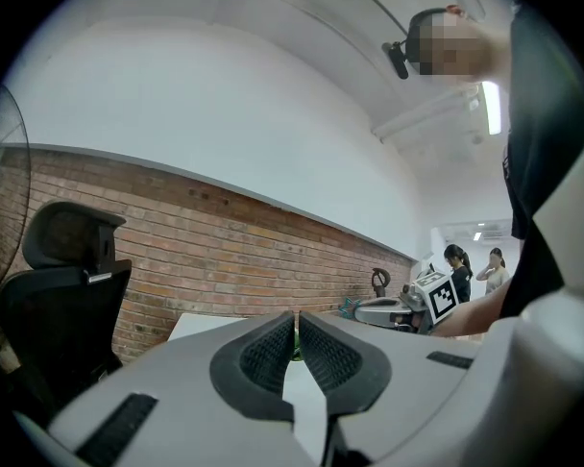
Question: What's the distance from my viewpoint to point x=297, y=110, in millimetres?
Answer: 923

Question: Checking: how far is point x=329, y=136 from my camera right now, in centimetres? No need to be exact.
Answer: 107

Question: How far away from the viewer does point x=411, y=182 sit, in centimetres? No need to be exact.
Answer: 217

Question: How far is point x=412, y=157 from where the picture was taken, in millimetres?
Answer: 2001

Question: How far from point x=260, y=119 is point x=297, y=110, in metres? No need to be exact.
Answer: 0.36

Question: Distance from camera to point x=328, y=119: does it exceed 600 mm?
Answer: yes

